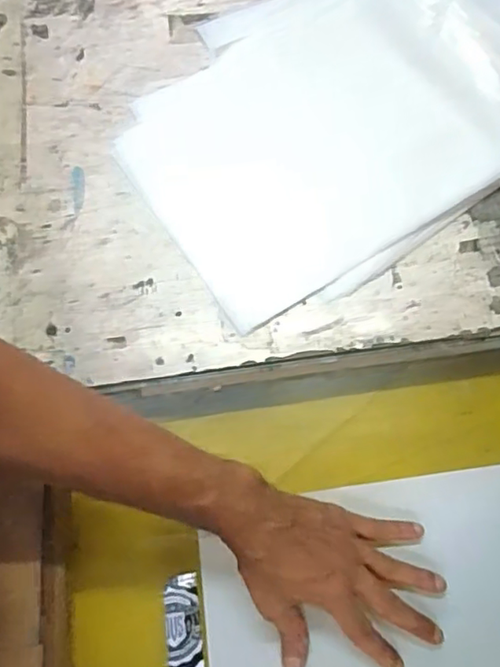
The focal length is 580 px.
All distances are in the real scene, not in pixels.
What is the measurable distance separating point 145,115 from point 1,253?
0.686ft

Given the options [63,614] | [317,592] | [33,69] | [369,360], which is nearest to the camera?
[317,592]

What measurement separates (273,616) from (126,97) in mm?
525

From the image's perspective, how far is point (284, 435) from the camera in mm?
557

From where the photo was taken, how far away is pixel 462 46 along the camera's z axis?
596 millimetres

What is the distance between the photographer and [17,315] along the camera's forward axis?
1.802 feet

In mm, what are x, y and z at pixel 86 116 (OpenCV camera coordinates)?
(-175, -235, 622)

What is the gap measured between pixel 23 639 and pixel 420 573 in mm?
311

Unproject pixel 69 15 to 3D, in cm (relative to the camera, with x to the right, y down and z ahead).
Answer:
(-20.9, -37.1, 66.7)

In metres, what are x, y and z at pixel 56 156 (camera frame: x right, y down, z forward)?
(-0.201, -0.187, 0.607)

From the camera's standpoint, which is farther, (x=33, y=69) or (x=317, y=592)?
(x=33, y=69)

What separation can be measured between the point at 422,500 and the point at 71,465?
290 mm

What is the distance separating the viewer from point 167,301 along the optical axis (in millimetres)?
558

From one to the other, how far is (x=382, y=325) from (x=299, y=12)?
0.39 metres

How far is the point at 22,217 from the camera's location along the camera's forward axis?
1.914ft

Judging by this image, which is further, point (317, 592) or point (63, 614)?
point (63, 614)

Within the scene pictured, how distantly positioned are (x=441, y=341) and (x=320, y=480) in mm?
172

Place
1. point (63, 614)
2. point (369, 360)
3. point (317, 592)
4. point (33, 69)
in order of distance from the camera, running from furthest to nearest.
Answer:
point (33, 69) > point (369, 360) > point (63, 614) > point (317, 592)

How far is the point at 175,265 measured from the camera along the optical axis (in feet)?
1.86

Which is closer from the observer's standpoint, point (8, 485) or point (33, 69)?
point (8, 485)

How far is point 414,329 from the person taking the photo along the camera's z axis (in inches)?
21.45

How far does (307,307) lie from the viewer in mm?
553

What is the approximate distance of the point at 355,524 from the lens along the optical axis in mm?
468
